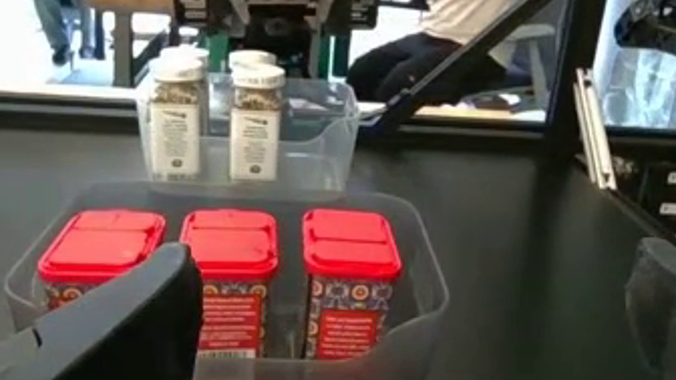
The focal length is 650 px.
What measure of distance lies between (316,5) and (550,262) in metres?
0.261

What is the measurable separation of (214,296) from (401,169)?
297 mm

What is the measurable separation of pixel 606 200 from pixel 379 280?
1.059ft

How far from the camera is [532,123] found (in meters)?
0.659

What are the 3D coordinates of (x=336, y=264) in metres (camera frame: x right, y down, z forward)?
(0.000, 0.032, 0.280)

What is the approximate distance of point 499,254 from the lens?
436mm

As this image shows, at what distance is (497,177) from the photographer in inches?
21.58

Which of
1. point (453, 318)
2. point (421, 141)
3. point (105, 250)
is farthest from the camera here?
point (421, 141)

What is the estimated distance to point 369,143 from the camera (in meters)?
0.593

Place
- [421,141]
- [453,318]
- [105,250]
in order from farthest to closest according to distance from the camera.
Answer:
[421,141]
[453,318]
[105,250]

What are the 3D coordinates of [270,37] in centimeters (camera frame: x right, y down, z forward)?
(-5.3, -12.2, 51.6)

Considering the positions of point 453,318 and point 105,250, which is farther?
point 453,318

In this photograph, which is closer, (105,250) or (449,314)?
(105,250)

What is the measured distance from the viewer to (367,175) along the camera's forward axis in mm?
530

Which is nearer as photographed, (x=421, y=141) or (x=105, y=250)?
(x=105, y=250)

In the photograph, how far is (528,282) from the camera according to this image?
40.9cm

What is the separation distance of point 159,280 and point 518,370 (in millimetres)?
283

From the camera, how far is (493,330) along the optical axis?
36.3 centimetres

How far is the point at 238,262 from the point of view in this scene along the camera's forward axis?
0.925 ft

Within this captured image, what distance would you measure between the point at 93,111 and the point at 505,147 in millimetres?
386

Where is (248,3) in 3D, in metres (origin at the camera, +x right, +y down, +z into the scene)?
(-0.068, -0.144, 0.496)

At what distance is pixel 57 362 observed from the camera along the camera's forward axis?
0.219ft
